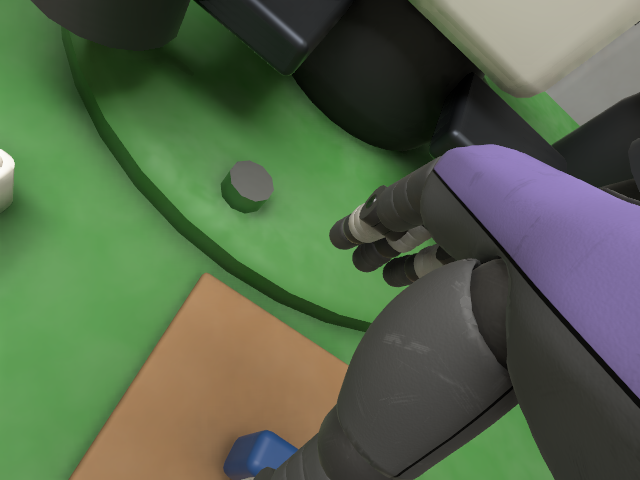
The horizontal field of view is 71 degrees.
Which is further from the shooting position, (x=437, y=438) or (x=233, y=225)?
(x=233, y=225)

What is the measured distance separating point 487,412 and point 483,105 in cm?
41.4

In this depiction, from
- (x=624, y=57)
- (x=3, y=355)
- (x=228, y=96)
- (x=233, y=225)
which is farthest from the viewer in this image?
(x=624, y=57)

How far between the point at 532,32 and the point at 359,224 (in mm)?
285

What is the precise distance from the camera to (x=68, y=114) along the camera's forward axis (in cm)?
36.8

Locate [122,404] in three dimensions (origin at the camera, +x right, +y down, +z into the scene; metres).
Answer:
(-0.128, 0.106, 0.290)

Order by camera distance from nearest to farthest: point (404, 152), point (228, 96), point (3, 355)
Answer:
1. point (3, 355)
2. point (228, 96)
3. point (404, 152)

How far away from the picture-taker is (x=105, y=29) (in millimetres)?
289

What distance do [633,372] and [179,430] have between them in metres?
0.30

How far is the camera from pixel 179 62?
41.1 cm

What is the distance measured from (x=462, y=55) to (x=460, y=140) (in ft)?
0.35

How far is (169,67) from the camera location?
0.40m

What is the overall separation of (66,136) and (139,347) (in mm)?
180

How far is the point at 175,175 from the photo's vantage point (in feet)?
1.17

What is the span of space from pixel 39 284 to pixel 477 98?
1.329ft

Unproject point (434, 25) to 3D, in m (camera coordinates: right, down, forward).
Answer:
(0.100, -0.188, 0.393)

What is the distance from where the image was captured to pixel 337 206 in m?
0.44

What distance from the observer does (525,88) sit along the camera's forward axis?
15.46 inches

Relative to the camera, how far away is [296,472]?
0.11m

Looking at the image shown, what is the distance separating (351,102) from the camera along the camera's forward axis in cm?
45.8

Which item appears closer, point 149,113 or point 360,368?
point 360,368

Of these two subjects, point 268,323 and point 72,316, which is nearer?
point 72,316

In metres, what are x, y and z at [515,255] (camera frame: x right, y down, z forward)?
(0.034, 0.003, 0.077)
